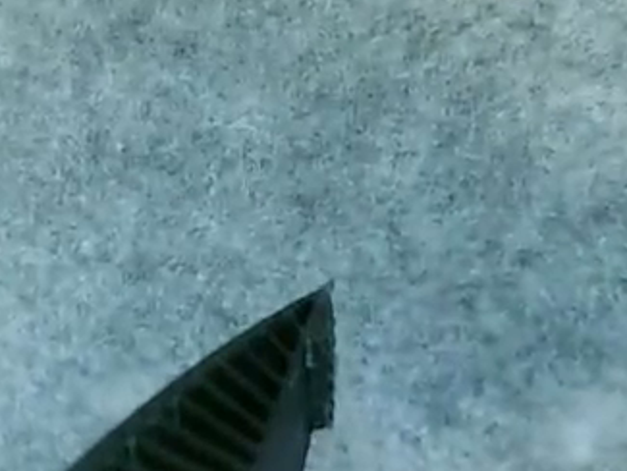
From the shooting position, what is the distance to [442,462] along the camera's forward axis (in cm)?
13.9

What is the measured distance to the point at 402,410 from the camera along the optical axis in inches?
5.59

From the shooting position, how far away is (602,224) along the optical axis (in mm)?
135

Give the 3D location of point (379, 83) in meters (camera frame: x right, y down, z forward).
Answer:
(0.011, -0.026, 0.150)

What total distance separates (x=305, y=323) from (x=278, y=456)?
2.1cm

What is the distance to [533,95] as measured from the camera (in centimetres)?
14.1

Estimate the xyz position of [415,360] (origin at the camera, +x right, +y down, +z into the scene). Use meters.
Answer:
(0.017, 0.020, 0.142)

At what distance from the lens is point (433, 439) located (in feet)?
0.459

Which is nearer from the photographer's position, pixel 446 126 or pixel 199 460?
pixel 199 460

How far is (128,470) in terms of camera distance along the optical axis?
9.5 centimetres

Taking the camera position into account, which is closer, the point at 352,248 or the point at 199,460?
the point at 199,460

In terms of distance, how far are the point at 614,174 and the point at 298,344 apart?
0.058 m

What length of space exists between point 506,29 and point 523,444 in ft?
0.222

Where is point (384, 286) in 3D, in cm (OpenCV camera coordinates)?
(1.2, 0.9, 14.5)

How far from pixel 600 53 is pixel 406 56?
0.033 meters

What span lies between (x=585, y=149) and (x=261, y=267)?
2.29 inches

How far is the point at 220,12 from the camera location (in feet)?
0.530

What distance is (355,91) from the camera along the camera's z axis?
151mm

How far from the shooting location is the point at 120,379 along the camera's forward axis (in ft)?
0.520
